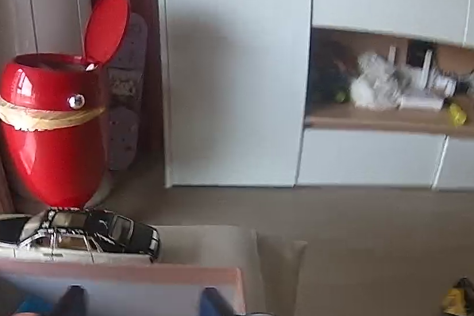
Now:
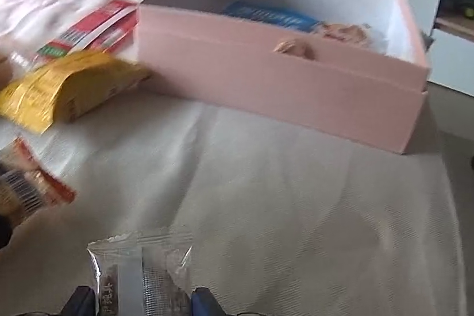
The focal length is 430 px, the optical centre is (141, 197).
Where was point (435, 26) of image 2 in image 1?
[305, 127]
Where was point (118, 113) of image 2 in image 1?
out of view
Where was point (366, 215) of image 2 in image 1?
out of view
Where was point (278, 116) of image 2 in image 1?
out of view
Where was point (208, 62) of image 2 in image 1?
out of view
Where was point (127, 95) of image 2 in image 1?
out of view
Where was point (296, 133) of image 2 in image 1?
out of view
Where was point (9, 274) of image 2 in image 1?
out of view
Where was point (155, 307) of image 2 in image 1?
out of view
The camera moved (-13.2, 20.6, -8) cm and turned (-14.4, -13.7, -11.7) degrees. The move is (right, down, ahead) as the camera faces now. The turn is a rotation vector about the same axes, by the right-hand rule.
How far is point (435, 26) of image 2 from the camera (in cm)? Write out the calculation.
In image 1: (305, 127)
Lens distortion: too large to triangulate
Depth ≈ 115.4 cm
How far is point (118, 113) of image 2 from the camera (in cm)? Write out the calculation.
In image 1: out of view, so can't triangulate
Depth ≈ 29.2 cm
